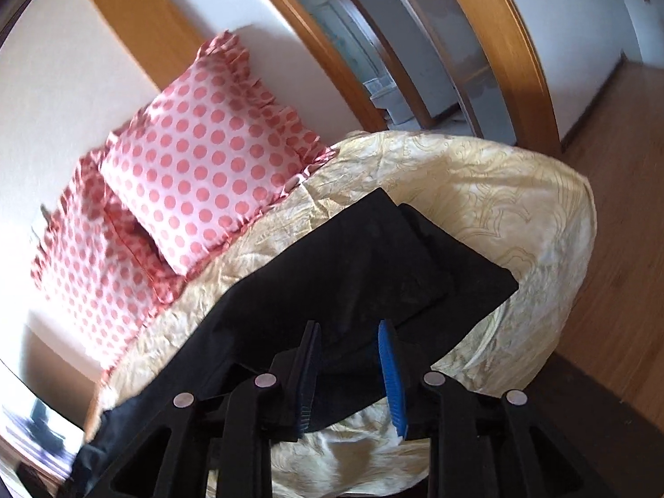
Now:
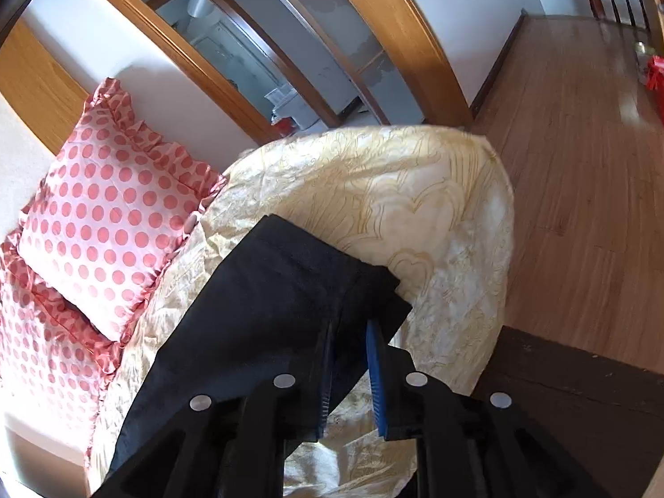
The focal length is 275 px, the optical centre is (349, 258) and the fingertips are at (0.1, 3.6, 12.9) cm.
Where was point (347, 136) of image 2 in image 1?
[473, 144]
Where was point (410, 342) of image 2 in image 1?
[504, 323]
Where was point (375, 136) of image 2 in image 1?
[499, 151]
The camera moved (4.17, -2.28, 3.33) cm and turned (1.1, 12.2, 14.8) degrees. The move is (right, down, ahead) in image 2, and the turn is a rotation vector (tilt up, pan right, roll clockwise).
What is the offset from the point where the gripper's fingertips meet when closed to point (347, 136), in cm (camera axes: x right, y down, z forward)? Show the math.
Match in image 1: (473, 144)
Lens distortion: too large to triangulate
Depth ~ 23.4 cm
Right of the camera ~ -0.3 cm
Down from the camera ~ -11.2 cm
Offset = (right, down, depth) - fingertips = (-0.3, -11.2, 23.4) - (0.1, 3.6, 12.9) = (-0.4, -14.8, 10.5) cm
Is that point where the fingertips would close? no
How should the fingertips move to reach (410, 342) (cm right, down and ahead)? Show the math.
Match in image 1: (504, 323)
Lens distortion: large, but it mostly cancels out here
Without the rotation = (504, 323) rotated by (-1.1, -12.2, -14.8) degrees = (446, 291)
Disparity in y = 291 - 342 = -51 px
Pixels from centre = 291 - 258 = 33 px
Depth = (focal length * move down - pixels from centre * move ahead) / disparity = (275 * (-2.28) - 33 * 3.33) / (-51) = (-627 - 109.89) / (-51) = -736.89 / (-51) = 14.4 cm
Right of the camera ~ 3.4 cm
Down from the camera ~ 4.7 cm
Offset = (right, down, depth) - fingertips = (3.4, 4.7, 14.4) - (0.1, 3.6, 12.9) = (3.3, 1.1, 1.5) cm
Is that point where the fingertips would close? maybe
